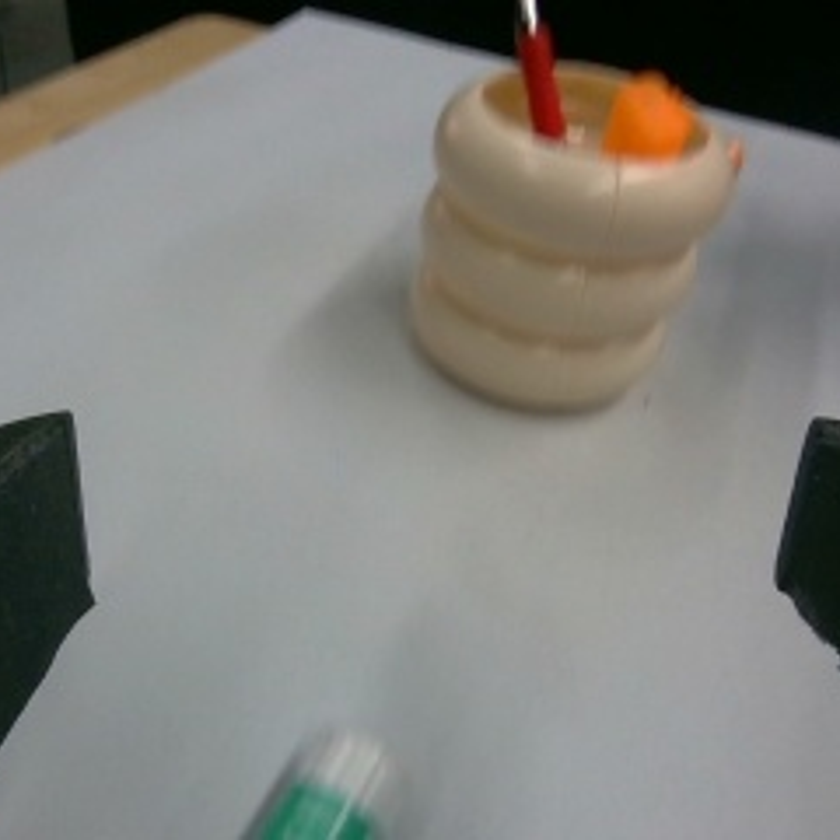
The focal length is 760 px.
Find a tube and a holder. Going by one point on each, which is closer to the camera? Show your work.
Tube: at (327, 792), depth ~ 16.3 cm
Holder: at (561, 264), depth ~ 25.0 cm
Depths: 16.3 < 25.0
Closer: tube
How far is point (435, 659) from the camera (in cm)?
21.5
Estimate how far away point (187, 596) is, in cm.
22.2
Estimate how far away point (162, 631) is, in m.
0.213
